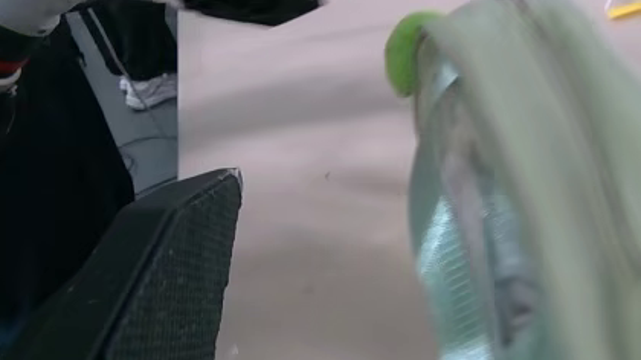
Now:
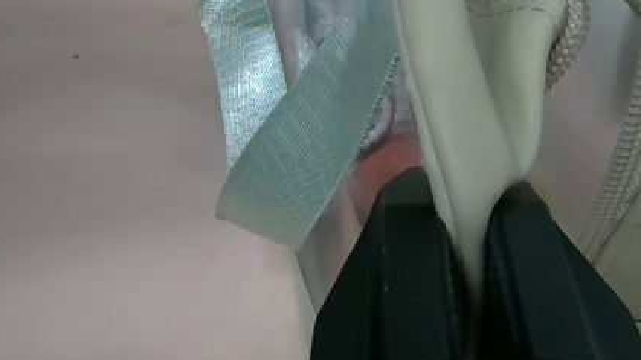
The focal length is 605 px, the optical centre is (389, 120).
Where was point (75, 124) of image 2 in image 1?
[315, 345]
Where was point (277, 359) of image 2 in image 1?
out of view
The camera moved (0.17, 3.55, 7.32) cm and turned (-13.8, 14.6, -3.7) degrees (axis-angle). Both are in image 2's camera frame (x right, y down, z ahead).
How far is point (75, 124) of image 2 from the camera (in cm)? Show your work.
In image 1: (315, 345)
Lens distortion: small
Corrected for the turn = (315, 345) rotated by (13.8, -14.6, 3.7) degrees = (148, 189)
Shift in x = 148 − 75 = 73 px
Pixels from centre = 148 − 389 = -241 px
Depth = (focal length × move right − pixels from centre × move ahead) ÷ shift = (605 × 0.17 − (-241) × 7.32) ÷ 73 = (102.85 − (-1764.12)) ÷ 73 = 1866.97 ÷ 73 = 25.6 cm
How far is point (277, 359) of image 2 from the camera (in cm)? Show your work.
In image 1: out of view, so can't triangulate
Estimated depth ≈ 19.6 cm
